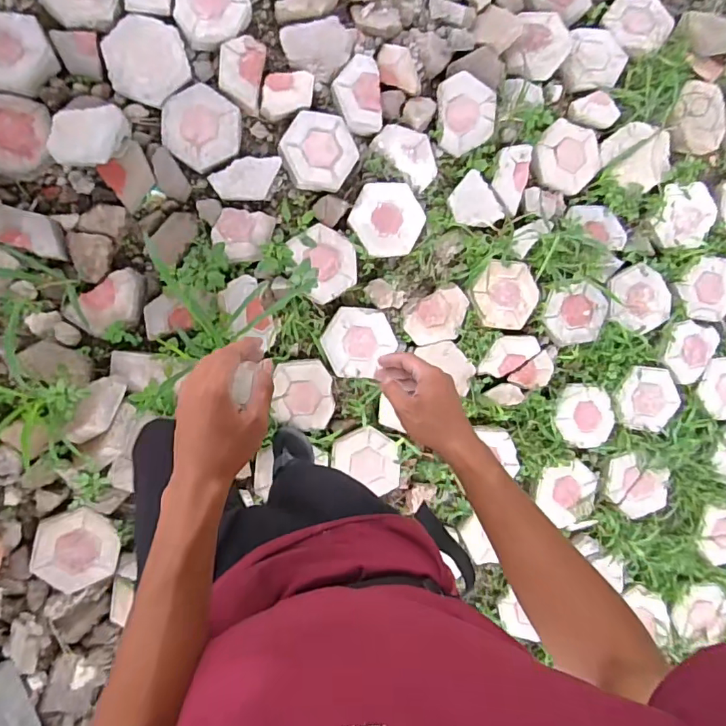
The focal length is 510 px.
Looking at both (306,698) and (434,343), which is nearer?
(306,698)

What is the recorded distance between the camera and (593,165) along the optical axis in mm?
1521

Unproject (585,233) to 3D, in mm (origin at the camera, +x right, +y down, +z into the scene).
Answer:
(659, -383, 1503)

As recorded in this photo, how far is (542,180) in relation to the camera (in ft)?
4.954

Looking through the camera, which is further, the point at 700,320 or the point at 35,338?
the point at 700,320

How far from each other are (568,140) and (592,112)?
0.124 m

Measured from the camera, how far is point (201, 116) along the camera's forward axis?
1360mm

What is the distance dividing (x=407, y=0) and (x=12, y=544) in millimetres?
1820

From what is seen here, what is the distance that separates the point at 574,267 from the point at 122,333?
129.2 cm

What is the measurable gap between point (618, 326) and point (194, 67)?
1425 mm

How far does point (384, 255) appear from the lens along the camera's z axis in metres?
1.457

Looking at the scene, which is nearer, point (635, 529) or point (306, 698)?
point (306, 698)

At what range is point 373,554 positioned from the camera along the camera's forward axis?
1.651ft

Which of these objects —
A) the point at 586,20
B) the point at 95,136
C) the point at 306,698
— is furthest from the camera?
the point at 586,20

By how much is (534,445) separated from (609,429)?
260 millimetres

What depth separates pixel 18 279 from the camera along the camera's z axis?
130.1cm

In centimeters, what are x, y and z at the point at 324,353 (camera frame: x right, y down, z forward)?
(-11.0, -2.7, 143.8)

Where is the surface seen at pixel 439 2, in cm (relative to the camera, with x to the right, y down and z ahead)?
(22.1, -103.6, 145.7)

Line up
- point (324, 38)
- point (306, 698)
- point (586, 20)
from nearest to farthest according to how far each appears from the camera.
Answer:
point (306, 698) → point (324, 38) → point (586, 20)

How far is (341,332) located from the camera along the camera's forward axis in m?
1.425

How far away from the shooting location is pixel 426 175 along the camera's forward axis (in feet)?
4.774

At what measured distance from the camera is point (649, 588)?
5.336 feet

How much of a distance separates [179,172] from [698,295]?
1571 mm
